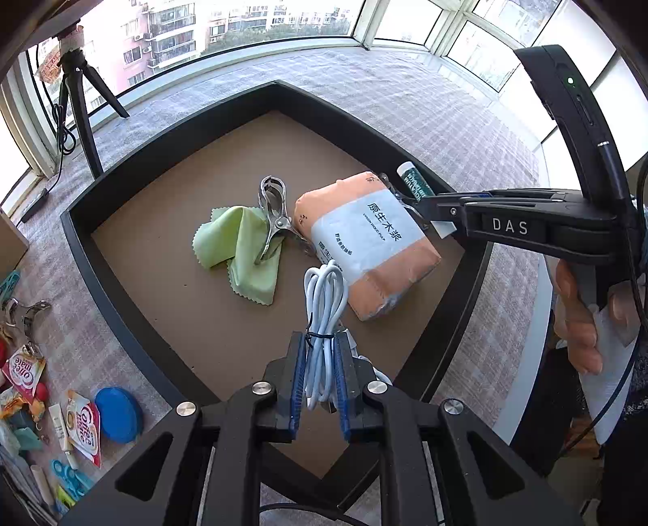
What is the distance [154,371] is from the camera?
12.2 cm

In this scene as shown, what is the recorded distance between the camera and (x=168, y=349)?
16.4cm

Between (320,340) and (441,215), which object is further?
(441,215)

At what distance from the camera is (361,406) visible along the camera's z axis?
7.3 cm

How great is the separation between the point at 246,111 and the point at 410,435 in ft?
1.160

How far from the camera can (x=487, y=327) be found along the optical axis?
0.246 metres

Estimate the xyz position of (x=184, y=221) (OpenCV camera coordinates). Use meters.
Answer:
(-0.132, -0.052, 0.211)

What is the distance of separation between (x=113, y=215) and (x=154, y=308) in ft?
0.411

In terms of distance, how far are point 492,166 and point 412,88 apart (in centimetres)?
27.7

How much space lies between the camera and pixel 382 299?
181mm

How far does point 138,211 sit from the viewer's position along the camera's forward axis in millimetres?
202

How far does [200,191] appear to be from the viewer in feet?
0.742

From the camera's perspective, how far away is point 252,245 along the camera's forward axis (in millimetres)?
188

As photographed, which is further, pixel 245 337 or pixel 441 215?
pixel 245 337

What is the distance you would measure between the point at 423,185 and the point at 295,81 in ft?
1.155

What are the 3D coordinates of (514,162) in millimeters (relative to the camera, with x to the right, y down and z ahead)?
(516, -300, 465)

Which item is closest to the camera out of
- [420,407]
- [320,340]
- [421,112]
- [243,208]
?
[420,407]
